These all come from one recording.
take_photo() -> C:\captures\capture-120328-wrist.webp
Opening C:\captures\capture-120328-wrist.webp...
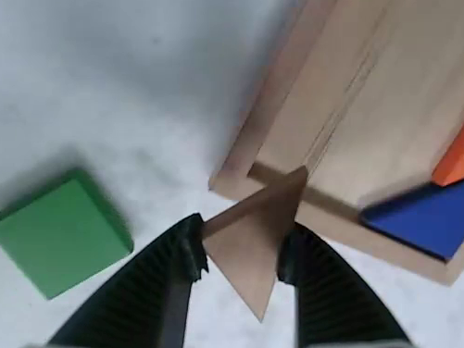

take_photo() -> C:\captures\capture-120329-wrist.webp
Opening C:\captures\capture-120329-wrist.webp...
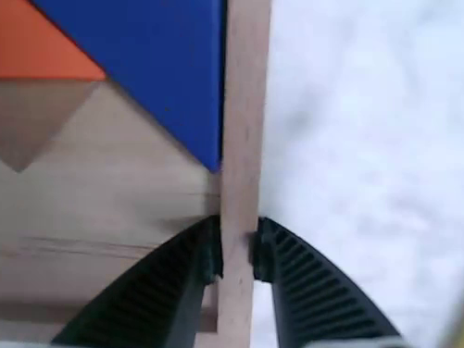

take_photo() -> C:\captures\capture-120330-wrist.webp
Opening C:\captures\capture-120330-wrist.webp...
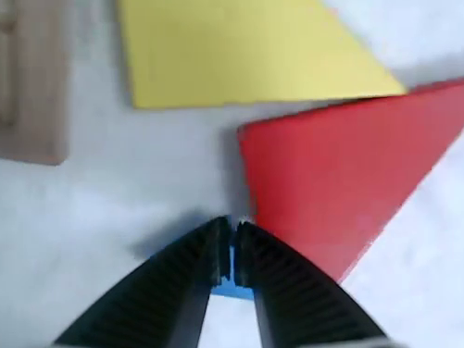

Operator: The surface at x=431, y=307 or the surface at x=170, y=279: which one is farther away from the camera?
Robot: The surface at x=431, y=307.
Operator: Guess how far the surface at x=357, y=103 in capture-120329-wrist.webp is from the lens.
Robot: Roughly 3.7 in.
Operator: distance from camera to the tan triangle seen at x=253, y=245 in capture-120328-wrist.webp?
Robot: Roughly 4.6 in.
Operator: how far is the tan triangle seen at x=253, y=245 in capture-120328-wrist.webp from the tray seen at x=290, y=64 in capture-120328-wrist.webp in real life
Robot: Roughly 2.5 in.
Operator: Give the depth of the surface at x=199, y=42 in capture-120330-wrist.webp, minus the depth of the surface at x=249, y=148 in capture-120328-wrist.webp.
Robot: -1.7 in.
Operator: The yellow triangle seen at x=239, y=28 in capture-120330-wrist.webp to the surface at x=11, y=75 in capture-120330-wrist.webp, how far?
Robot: Roughly 2.4 in.
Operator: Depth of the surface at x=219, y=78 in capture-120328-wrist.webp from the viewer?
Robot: Roughly 5.4 in.
